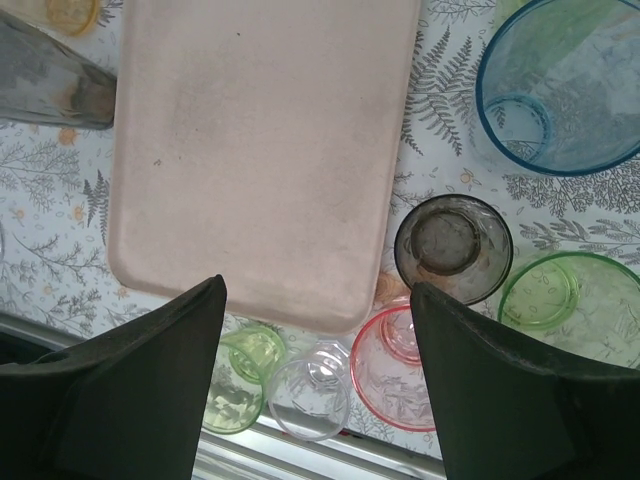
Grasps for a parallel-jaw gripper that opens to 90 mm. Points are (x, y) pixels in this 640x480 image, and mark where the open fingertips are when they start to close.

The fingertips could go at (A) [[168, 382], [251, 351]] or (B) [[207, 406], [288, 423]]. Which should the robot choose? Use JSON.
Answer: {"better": "B", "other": "finger_hits_object"}

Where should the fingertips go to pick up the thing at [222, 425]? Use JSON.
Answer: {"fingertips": [[224, 370], [290, 389]]}

